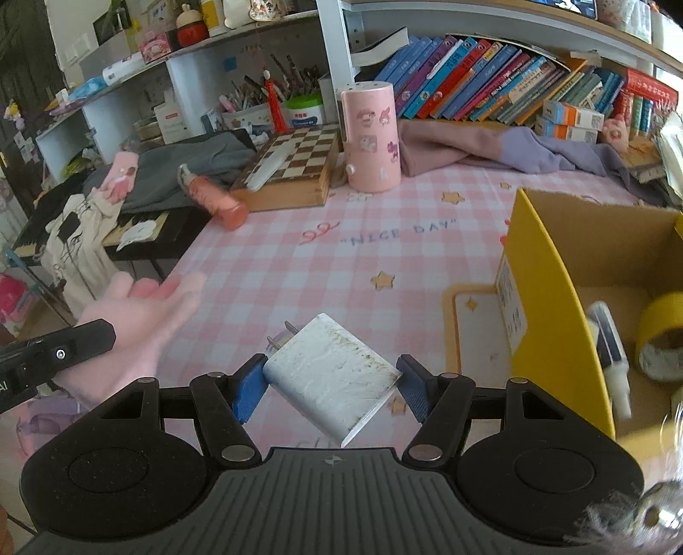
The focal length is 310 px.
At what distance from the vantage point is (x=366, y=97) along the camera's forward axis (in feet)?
1.23

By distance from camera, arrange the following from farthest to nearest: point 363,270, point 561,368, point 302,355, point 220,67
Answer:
1. point 220,67
2. point 363,270
3. point 561,368
4. point 302,355

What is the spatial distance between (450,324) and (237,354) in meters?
0.21

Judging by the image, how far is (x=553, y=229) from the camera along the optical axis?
0.25 metres

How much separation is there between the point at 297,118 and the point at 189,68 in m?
0.35

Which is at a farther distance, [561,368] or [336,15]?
[336,15]

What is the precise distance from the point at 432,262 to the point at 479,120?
0.45 meters

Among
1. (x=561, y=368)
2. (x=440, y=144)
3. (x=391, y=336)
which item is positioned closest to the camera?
(x=561, y=368)

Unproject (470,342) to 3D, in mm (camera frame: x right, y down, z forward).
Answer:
(129, 53, 272)

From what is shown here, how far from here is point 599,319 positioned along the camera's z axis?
21.7cm

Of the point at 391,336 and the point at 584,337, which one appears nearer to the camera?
the point at 584,337

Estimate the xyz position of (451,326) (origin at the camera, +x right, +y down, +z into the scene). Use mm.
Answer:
(115, 40, 288)

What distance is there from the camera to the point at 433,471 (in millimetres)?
51

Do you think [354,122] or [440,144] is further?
[440,144]

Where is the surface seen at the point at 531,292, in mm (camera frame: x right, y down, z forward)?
(155, 6, 212)

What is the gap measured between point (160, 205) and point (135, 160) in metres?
0.23

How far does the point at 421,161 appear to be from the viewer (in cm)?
49.6

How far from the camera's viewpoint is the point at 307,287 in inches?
13.97

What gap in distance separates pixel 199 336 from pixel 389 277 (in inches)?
8.62

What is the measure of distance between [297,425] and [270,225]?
30.1 centimetres

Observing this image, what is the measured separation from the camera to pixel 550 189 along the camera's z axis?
433mm

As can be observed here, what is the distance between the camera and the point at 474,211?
1.352 feet

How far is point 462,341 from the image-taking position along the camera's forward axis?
0.898 ft
